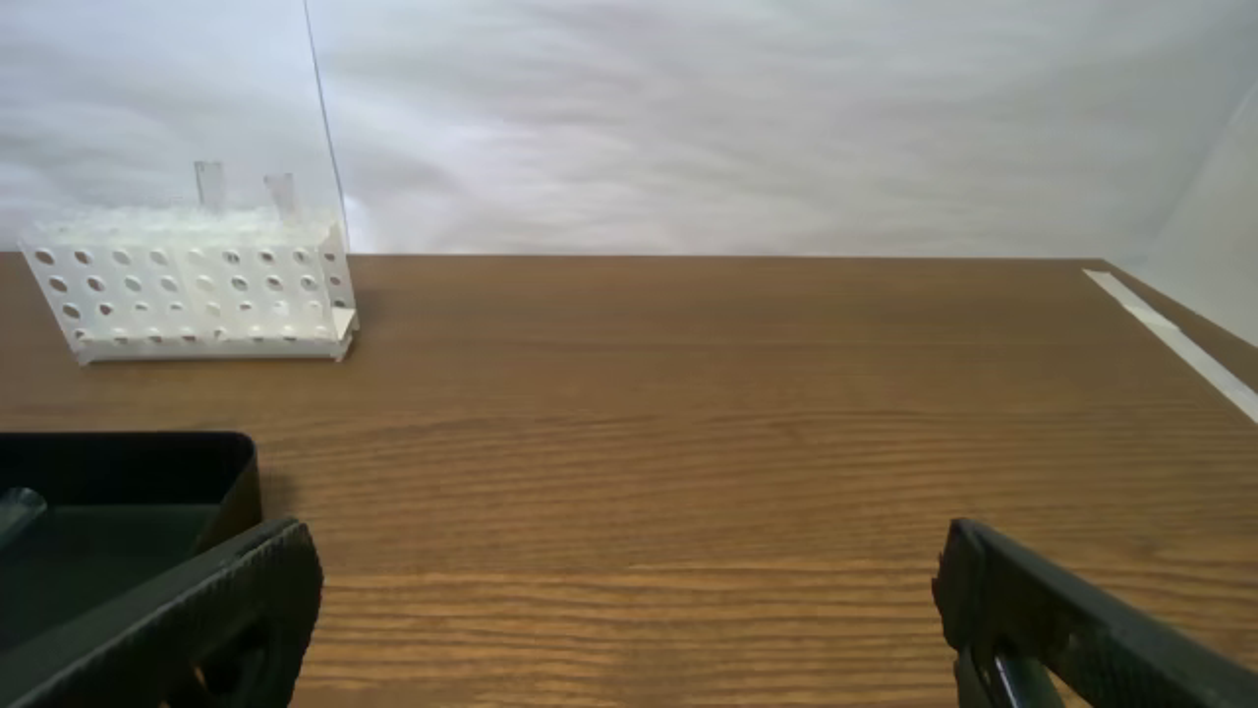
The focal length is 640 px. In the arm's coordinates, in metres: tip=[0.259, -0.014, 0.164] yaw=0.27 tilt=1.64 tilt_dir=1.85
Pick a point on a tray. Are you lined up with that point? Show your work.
Tray: at (118, 490)
Going straight down, the gripper lands: below the image
Offset right in the image ~ -0.264 m
Offset up in the image ~ 0.156 m
Image right, in the arm's axes = (cos(yaw), sin(yaw)) = (cos(0.27), sin(0.27)) = (0.964, 0.267)
Image up, in the arm's axes = (-sin(yaw), cos(yaw)) = (-0.267, 0.964)
Move = offset right * image right + offset up * image up = -0.264 * (0.964, 0.267) + 0.156 * (-0.267, 0.964) = (-0.296, 0.080) m
Goal = tip + move = (0.259, -0.014) + (-0.296, 0.080) = (-0.037, 0.066) m
Distance to move = sqrt((-0.296)**2 + 0.080**2) = 0.307 m
Lined up (within 0.02 m)? 0.307 >= 0.02, so no
